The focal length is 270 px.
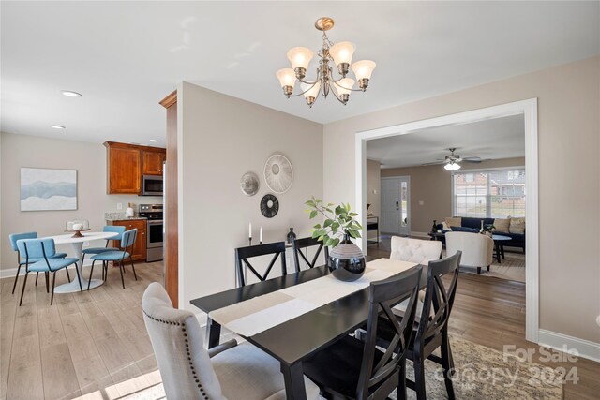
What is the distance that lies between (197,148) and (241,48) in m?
1.10

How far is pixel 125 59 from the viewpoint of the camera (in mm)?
2215

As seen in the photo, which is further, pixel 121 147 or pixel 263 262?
pixel 121 147

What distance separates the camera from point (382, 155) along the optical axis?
6832 mm

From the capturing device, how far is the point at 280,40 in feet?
6.44

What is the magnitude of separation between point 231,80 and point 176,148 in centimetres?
89

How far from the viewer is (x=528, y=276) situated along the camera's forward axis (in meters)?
2.48

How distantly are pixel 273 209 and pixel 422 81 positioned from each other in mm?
2198

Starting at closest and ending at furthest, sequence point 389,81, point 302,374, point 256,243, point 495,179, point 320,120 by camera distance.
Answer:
point 302,374 < point 389,81 < point 256,243 < point 320,120 < point 495,179

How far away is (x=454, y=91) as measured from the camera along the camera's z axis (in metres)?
2.92

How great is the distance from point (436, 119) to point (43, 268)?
5.13 metres

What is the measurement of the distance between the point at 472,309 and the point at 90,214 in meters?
6.57

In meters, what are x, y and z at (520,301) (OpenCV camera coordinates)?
(2.77, 1.27, 3.39)

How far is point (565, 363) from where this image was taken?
2150mm

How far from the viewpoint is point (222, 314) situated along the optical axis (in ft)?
4.66

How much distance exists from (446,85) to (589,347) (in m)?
2.60

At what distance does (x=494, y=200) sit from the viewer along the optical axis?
790 cm

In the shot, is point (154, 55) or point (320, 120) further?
point (320, 120)

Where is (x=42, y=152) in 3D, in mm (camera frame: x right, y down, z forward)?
(-4602, -855, 4832)

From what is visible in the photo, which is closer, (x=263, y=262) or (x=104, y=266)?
(x=263, y=262)

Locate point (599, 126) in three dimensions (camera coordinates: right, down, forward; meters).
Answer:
(2.40, -0.59, 2.16)

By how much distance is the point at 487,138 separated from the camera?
17.0ft

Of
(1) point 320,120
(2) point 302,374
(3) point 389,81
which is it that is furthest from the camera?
(1) point 320,120
